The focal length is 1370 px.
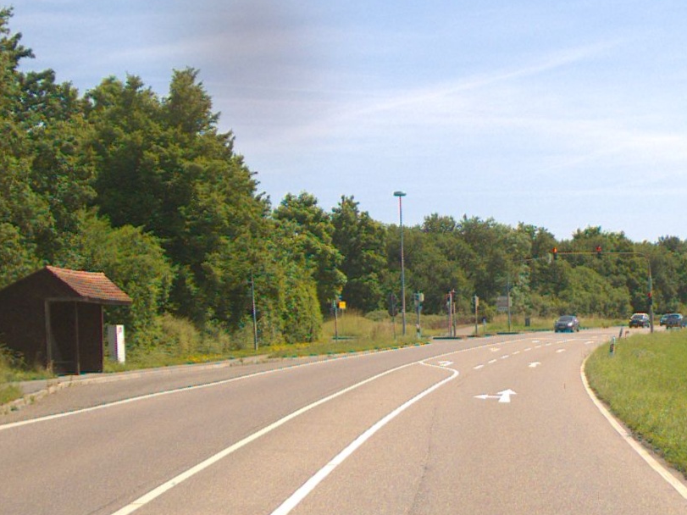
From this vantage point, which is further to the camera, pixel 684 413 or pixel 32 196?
pixel 32 196

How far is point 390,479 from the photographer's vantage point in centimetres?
1335

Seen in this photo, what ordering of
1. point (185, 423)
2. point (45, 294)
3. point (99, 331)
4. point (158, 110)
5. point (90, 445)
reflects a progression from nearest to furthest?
point (90, 445)
point (185, 423)
point (45, 294)
point (99, 331)
point (158, 110)

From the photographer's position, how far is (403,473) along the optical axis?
13.9 meters

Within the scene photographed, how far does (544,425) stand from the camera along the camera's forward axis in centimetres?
1988

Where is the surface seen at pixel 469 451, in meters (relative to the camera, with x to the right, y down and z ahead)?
(1.50, 2.22, 16.27)

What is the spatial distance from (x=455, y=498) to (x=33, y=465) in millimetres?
5101

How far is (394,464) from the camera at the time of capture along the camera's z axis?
14742 millimetres

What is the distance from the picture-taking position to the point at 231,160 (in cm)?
6848

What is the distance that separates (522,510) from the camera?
1099cm

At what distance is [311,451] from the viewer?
16.4m

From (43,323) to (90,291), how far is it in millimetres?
1636

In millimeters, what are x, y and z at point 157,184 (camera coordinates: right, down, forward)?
(-8281, -3103, 62972)

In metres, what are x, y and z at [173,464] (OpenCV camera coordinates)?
(-1.82, 2.12, 14.88)

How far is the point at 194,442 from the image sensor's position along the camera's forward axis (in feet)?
57.4

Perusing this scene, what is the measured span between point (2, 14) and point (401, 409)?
79.0 feet

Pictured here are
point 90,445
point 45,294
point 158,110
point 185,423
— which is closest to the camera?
point 90,445

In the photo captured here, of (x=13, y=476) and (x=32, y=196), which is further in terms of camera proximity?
(x=32, y=196)

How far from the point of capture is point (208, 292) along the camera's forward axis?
64677mm

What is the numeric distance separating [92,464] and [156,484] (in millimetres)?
1897

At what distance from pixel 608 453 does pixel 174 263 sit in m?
47.8

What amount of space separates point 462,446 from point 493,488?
452cm

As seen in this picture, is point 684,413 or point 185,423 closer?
point 684,413
